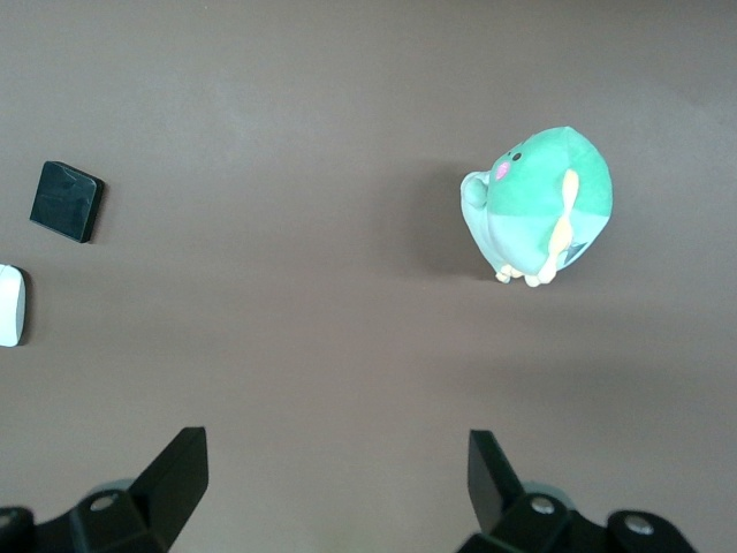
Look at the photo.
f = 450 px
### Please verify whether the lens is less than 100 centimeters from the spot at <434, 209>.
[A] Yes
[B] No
[A] Yes

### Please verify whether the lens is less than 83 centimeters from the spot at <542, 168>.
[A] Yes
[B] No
[A] Yes

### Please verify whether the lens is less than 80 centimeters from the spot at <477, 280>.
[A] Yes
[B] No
[A] Yes

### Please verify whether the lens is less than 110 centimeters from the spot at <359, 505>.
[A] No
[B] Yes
[B] Yes

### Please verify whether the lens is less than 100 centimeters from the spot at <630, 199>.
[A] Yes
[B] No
[A] Yes

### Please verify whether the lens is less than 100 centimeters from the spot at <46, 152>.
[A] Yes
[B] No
[A] Yes

